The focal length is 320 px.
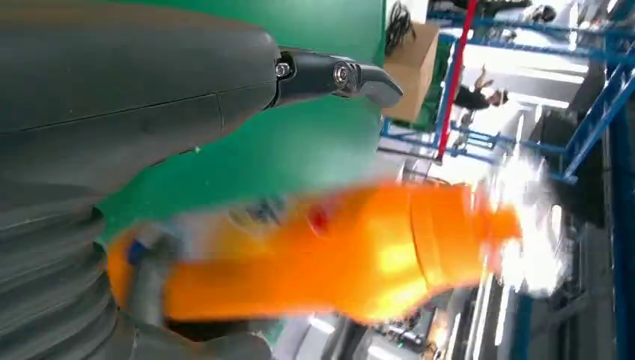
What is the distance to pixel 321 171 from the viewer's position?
31.28 inches

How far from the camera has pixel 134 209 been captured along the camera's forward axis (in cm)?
31.5

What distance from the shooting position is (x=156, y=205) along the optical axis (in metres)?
0.340

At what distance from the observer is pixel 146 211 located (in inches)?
13.00

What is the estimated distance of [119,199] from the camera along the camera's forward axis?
29.7 cm
